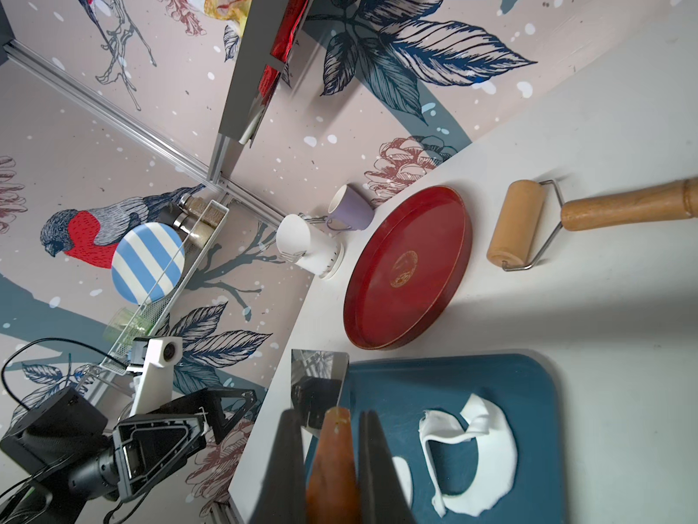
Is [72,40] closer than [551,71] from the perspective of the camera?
No

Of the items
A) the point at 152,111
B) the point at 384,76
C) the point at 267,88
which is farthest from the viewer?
the point at 152,111

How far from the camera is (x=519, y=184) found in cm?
34.6

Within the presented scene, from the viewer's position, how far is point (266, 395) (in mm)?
806

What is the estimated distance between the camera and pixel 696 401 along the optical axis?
0.609 ft

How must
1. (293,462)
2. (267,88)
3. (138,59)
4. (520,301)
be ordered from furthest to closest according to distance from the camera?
(138,59) → (267,88) → (520,301) → (293,462)

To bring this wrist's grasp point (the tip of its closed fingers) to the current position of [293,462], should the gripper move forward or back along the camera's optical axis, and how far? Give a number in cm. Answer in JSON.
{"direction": "back", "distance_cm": 2.1}

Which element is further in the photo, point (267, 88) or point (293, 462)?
point (267, 88)

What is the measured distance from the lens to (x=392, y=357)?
0.445m

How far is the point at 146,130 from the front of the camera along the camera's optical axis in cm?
84.2

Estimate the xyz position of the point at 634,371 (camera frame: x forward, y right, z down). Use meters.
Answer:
(0.216, 0.209, 0.075)

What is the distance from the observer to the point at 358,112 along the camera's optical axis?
24.17 inches

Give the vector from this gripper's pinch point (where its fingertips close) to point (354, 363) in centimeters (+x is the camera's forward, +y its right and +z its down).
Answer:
(41.5, 1.0, 11.4)

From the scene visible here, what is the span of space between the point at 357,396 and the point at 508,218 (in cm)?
32.2

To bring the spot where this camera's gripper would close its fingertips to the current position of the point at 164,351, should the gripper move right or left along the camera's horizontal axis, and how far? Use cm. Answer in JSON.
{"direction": "left", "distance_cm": 22.4}

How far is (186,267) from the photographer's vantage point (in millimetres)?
765

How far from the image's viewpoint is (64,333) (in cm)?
70.1

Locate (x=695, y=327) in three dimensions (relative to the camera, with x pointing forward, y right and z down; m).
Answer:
(0.201, 0.237, 0.042)

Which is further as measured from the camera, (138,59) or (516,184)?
(138,59)

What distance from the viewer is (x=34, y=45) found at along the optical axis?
2.404 ft

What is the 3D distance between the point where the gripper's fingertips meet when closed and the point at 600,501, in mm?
222

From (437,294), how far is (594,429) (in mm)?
227

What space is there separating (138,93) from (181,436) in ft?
2.645

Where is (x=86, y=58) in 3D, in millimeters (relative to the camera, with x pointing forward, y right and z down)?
(715, -647, -466)

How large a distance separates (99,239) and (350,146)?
27.35 inches

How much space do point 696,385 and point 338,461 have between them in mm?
253

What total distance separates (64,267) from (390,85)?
0.865 m
